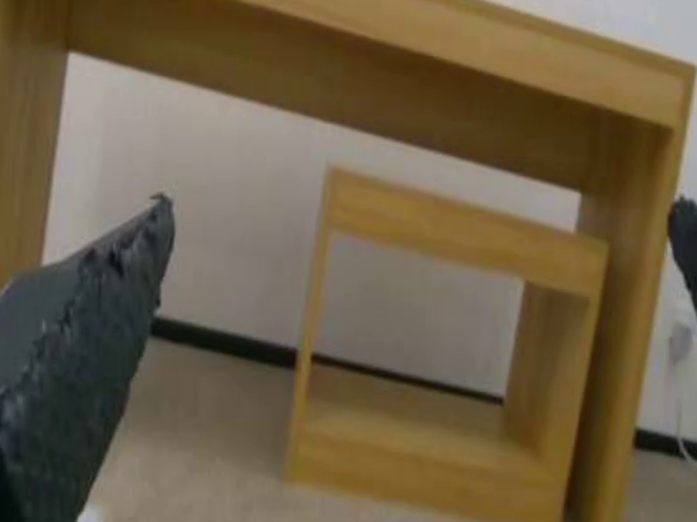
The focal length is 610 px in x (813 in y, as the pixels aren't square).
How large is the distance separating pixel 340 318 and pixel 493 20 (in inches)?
33.51

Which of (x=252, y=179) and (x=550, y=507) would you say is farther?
(x=252, y=179)

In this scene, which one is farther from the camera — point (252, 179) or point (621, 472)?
point (252, 179)

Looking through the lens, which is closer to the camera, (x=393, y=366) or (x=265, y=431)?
(x=265, y=431)

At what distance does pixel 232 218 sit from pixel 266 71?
0.443m

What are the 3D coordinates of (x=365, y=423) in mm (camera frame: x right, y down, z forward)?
(35, 255, 1267)

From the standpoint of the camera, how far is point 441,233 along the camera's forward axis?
3.830 feet

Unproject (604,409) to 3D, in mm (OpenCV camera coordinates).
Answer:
(535, 233, 1234)

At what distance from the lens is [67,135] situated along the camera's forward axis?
1698 millimetres

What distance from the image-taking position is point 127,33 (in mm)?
1379

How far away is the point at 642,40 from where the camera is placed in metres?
1.728

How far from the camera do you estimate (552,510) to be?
1225mm

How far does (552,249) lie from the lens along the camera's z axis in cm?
118.3

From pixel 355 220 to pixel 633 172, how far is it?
616 millimetres

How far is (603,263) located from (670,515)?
60.3cm

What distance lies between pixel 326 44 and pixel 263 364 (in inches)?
29.07

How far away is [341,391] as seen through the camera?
141.0cm

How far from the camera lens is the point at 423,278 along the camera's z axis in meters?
1.766

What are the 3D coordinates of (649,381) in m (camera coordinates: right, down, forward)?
(0.943, 0.282, 1.839)

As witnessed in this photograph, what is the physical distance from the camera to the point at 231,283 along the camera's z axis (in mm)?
1748

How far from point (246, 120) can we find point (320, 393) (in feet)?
2.245
